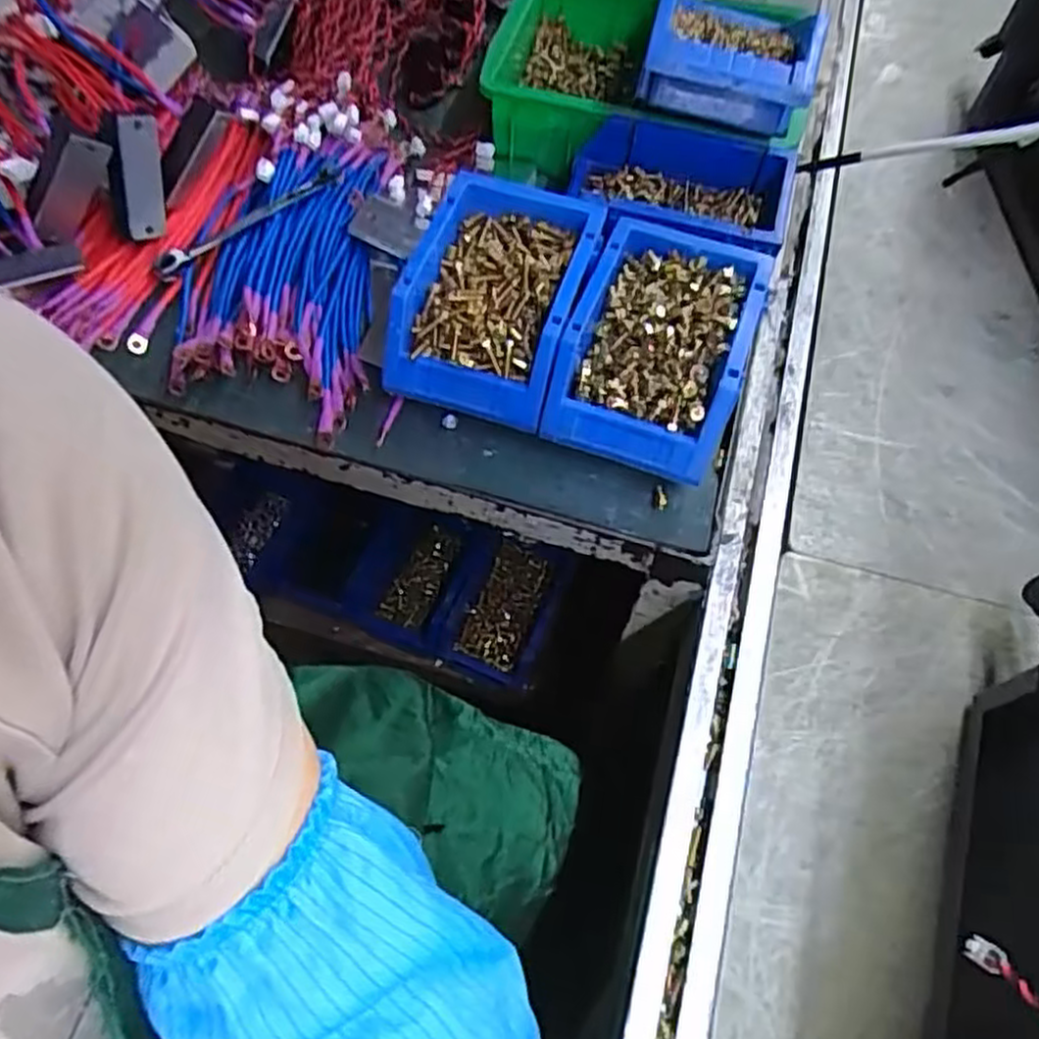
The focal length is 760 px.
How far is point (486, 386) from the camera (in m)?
0.47
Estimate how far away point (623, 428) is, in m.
0.45
